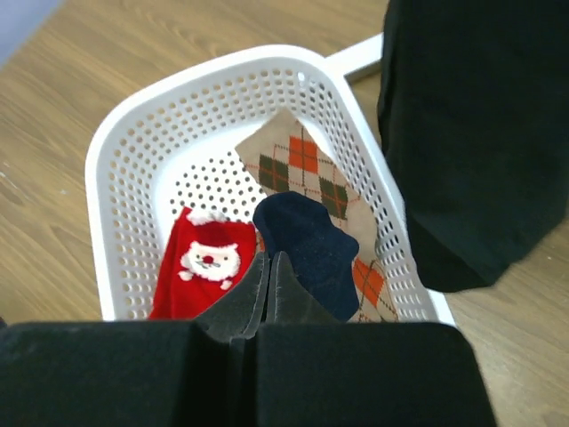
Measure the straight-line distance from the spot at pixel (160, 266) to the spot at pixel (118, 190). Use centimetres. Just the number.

8.1

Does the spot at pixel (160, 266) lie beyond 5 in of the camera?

Yep.

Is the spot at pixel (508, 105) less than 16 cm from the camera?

Yep.

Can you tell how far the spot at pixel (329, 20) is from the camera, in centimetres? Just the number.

41.5

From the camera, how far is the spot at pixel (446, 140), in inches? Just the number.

4.7

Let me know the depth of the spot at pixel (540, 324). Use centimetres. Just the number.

30.0

